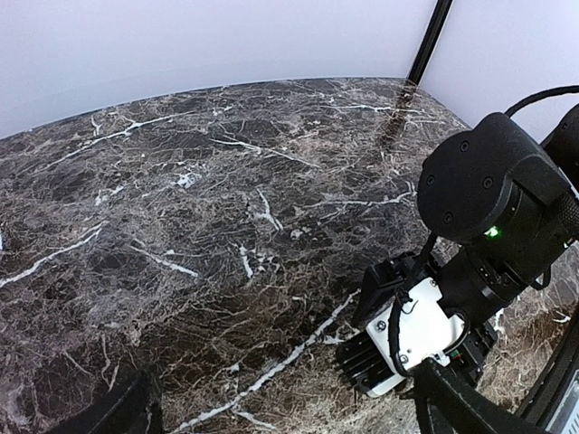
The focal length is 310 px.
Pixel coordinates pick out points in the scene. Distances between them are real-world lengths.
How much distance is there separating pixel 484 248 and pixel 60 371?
34.3 cm

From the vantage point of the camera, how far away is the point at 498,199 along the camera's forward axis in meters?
0.112

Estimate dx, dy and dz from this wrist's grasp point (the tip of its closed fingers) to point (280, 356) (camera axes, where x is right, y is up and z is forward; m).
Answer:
(-0.003, -0.073, 0.173)

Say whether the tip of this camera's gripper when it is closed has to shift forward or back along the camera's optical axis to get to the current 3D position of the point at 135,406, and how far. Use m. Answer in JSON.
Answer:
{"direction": "back", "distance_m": 0.019}

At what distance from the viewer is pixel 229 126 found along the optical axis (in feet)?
1.581

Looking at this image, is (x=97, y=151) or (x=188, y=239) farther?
(x=97, y=151)

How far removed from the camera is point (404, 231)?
393mm

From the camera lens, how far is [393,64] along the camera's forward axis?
78.5cm

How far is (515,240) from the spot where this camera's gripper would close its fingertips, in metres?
0.134

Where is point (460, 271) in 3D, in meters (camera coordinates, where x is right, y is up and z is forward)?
(0.125, -0.037, 0.191)

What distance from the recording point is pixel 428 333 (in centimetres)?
18.3

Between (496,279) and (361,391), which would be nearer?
(496,279)

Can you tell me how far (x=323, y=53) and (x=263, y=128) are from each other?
32.1 centimetres

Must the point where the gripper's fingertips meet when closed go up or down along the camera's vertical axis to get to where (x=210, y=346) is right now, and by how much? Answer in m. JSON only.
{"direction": "down", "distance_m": 0.062}

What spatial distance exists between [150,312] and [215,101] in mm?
395

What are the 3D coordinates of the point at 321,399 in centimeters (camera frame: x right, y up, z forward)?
(3.5, -16.2, 24.4)

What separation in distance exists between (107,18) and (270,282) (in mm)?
494

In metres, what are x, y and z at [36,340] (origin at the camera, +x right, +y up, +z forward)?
(-0.240, -0.120, 0.221)

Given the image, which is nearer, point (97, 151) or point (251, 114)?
point (97, 151)

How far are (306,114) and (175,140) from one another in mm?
240

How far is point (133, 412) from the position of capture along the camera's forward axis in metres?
0.072

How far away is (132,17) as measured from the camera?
16.16 inches

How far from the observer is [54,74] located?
40.2 centimetres

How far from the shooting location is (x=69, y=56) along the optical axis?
1.299 feet

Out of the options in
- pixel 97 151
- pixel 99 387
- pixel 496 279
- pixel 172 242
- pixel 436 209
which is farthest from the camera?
pixel 97 151

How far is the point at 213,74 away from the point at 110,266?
1.457 ft

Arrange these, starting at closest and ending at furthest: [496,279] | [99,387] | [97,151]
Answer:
[496,279] → [99,387] → [97,151]
